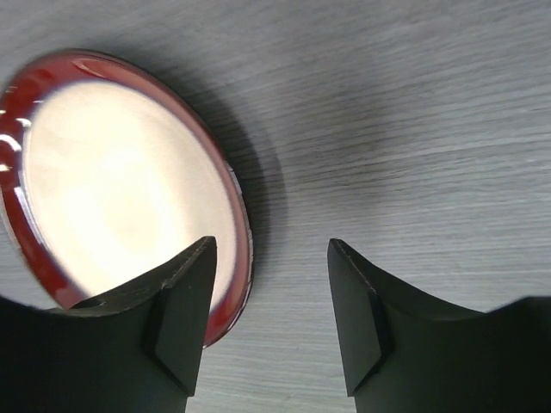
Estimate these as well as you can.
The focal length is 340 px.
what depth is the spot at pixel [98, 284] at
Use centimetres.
Its depth is about 25.2 cm.
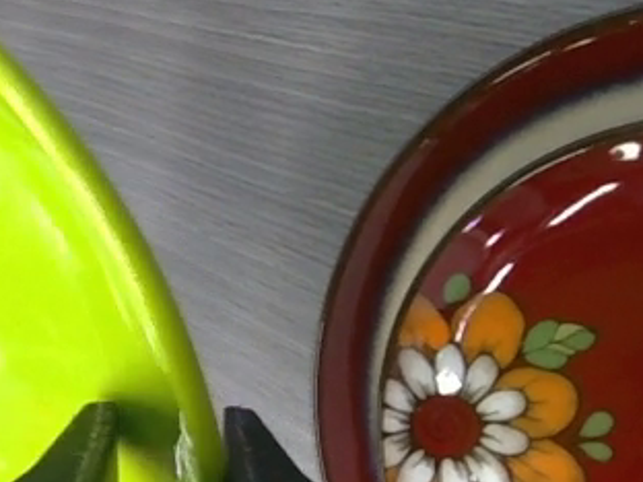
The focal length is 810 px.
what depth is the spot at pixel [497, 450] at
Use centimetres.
Its depth is about 22.7 cm.
